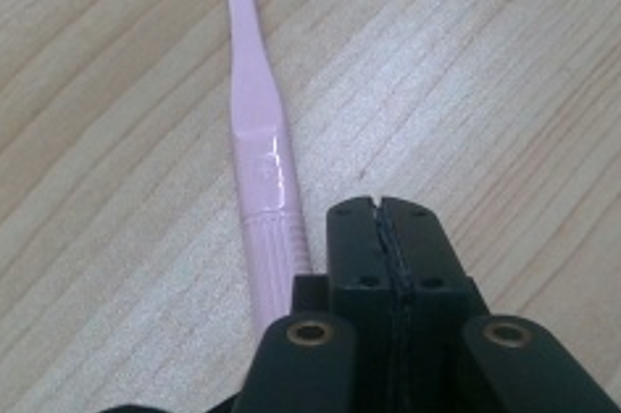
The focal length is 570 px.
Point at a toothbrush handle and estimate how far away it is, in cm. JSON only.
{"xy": [251, 138], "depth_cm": 12.7}
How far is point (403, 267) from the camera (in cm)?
8.7
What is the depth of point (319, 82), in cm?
13.2
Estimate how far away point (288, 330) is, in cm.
7.6
